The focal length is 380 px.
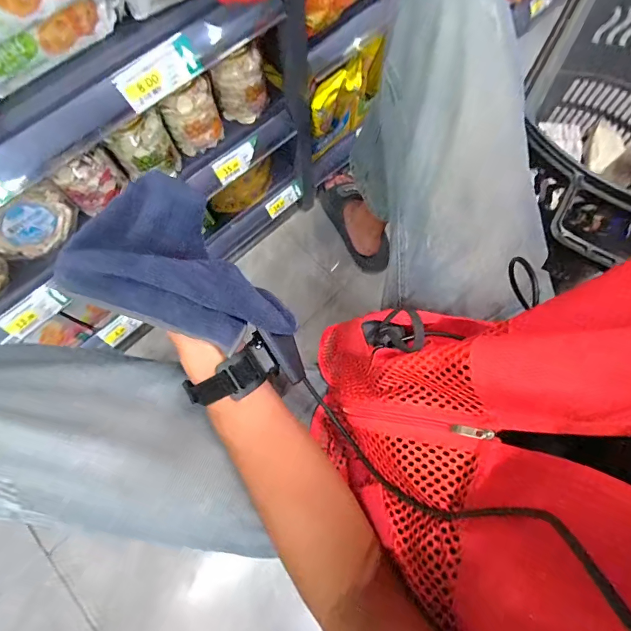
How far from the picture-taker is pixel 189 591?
0.74 meters

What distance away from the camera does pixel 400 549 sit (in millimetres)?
309

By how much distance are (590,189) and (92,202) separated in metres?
0.68

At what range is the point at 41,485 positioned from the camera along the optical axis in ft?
0.93

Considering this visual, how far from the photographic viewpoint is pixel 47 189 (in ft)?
1.67

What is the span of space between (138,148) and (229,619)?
86.2 cm

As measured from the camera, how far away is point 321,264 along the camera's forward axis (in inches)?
35.50

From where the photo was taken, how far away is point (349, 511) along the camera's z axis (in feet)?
1.10

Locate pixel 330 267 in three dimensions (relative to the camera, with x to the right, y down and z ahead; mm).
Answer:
(35, -114, 898)

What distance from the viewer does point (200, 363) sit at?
0.33 meters

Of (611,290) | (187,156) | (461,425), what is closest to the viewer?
(611,290)

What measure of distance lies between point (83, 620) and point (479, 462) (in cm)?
77.5

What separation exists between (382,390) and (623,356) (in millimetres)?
184

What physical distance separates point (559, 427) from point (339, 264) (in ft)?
2.23

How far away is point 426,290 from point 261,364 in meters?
0.23

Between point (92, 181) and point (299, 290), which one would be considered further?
point (299, 290)

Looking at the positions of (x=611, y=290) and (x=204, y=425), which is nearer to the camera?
(x=611, y=290)

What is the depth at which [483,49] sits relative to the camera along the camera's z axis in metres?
0.41

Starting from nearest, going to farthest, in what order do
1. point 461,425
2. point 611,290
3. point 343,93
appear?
point 611,290 < point 461,425 < point 343,93

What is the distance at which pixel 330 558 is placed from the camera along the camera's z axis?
0.32 meters

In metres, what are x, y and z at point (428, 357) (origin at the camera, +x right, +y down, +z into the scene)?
(0.093, 0.035, 0.313)

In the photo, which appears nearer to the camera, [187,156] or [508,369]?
[508,369]

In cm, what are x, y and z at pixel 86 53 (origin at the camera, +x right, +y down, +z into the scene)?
(-25.3, -29.0, 42.0)
